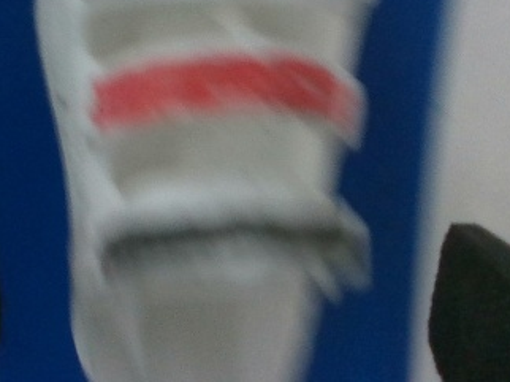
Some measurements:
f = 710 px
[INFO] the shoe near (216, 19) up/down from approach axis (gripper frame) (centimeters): 3.9 up
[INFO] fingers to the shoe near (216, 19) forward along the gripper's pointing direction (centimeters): 3.1
